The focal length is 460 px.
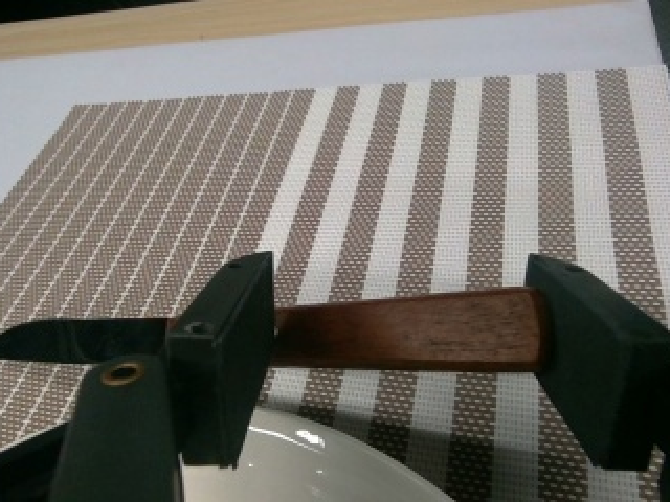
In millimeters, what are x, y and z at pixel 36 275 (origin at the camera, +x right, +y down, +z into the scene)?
(-128, 10, 200)

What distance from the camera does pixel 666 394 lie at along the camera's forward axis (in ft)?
0.21

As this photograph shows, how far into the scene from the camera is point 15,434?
15.9 cm

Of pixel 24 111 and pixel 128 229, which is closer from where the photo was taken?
pixel 128 229

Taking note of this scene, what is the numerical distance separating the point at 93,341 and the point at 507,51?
208 millimetres

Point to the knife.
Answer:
(403, 331)

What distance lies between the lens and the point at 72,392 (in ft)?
0.54

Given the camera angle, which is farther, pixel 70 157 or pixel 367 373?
pixel 70 157

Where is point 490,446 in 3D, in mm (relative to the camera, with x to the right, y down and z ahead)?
(42, 53, 120)

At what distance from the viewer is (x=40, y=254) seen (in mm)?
207

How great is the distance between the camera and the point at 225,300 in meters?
0.08

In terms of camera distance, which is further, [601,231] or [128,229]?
[128,229]

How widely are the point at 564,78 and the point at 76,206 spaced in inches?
8.97

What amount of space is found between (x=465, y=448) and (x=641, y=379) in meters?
0.07

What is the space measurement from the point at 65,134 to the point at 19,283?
98 millimetres

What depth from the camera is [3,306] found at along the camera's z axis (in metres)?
0.20

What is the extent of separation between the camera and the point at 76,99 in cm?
27.5

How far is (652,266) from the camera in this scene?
5.33 inches

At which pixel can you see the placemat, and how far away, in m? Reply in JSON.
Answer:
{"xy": [497, 166], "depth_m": 0.171}
